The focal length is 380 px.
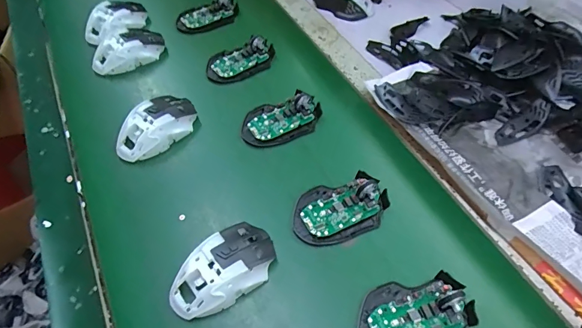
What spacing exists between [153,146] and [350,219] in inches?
10.48

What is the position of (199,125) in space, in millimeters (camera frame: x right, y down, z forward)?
(-128, -54, 535)

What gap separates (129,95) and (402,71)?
41.5 centimetres

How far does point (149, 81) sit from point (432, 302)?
50.3 cm

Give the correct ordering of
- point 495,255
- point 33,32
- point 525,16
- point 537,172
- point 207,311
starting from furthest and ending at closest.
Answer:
point 33,32 → point 525,16 → point 537,172 → point 495,255 → point 207,311

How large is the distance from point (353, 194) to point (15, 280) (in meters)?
0.818

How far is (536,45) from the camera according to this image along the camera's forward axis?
547mm

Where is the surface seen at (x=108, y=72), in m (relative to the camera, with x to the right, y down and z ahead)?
(-0.279, -0.139, 0.584)

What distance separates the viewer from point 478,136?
525mm

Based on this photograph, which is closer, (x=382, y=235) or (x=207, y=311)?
(x=207, y=311)

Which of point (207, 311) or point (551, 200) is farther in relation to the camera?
point (551, 200)

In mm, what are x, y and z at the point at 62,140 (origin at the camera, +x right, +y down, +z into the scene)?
(-313, -32, 526)

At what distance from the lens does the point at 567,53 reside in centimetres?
53.9

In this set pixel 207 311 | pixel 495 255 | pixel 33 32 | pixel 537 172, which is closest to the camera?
pixel 207 311

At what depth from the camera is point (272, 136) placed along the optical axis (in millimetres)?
516

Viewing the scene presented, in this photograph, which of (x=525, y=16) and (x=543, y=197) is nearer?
(x=543, y=197)

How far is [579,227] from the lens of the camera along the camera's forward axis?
1.435ft

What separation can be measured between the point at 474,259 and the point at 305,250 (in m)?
0.188

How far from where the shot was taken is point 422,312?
14.92 inches

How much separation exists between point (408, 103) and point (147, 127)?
0.360 meters

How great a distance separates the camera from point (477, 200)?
445 mm

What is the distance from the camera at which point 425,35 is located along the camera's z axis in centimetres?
66.2

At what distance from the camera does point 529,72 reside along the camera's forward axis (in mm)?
527
